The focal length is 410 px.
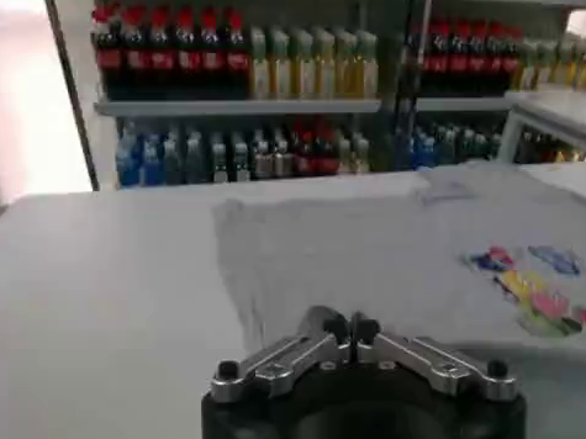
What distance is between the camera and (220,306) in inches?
15.11

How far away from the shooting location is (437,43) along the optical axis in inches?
52.80

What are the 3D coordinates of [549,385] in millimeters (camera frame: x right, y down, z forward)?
(200, 130, 299)

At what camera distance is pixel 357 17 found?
1.533 metres

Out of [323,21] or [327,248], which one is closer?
[327,248]

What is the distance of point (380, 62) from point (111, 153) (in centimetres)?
96.7

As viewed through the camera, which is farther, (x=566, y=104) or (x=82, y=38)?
(x=82, y=38)

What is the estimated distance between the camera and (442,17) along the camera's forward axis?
1505 mm

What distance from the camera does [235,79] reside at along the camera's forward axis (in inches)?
50.84

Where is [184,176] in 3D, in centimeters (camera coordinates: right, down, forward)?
(-35.3, -13.9, 137.1)

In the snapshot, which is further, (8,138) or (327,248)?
(8,138)

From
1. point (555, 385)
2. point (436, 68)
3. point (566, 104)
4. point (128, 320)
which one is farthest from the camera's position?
point (436, 68)

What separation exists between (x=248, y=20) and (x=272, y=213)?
45.74 inches

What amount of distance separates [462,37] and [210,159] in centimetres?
94.6

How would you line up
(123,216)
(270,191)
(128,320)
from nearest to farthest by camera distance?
(128,320)
(123,216)
(270,191)

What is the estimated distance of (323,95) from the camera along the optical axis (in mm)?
1338

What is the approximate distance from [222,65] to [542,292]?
111.0cm

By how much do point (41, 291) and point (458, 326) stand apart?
390 mm

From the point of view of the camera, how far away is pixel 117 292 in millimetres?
399

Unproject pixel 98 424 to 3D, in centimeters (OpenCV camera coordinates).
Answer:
(-13.0, 13.8, 28.0)

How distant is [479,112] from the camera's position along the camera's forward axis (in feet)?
5.534

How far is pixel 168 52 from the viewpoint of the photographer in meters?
1.206

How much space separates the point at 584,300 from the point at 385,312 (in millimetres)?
211
